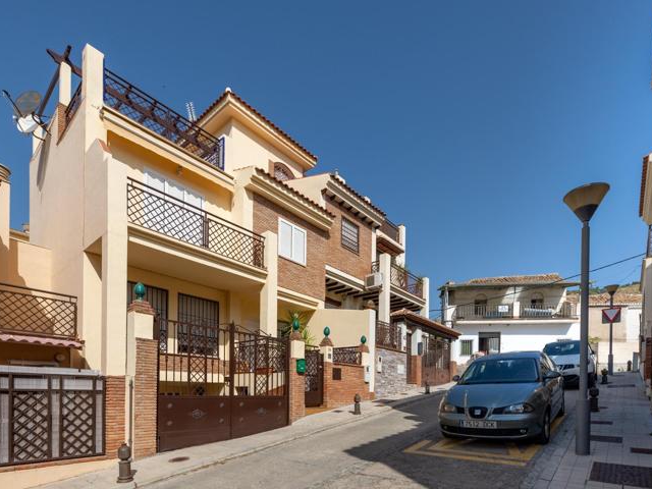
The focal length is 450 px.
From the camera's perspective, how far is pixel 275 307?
1425cm

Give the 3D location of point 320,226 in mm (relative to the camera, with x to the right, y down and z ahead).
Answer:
(-224, -724, 18285)

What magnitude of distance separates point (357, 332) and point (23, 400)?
11.2 metres

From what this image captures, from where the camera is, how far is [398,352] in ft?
62.0

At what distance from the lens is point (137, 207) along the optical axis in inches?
451

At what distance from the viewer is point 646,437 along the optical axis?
9.11m

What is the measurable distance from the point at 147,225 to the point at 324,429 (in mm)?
6800

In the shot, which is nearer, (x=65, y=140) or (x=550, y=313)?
(x=65, y=140)

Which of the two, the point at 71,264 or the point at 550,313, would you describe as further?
the point at 550,313

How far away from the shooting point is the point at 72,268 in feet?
36.8

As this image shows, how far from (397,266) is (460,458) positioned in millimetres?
15831

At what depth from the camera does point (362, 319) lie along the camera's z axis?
55.5 feet

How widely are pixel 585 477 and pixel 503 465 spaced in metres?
1.16

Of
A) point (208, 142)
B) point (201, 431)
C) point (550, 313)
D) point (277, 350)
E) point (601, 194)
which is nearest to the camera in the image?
point (601, 194)

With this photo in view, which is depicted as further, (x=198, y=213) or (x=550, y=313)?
(x=550, y=313)

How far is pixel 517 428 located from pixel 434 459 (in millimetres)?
1586

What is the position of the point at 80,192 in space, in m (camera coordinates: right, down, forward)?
(-6.09, -1.30, 11.27)

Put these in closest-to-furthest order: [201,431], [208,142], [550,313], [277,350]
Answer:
[201,431] → [277,350] → [208,142] → [550,313]

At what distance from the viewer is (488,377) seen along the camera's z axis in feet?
31.9

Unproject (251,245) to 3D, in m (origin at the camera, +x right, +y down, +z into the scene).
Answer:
(-2.36, 0.02, 14.26)

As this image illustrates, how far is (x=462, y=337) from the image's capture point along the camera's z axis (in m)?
38.3

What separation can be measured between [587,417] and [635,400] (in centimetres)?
868

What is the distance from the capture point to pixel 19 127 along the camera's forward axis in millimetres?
12724
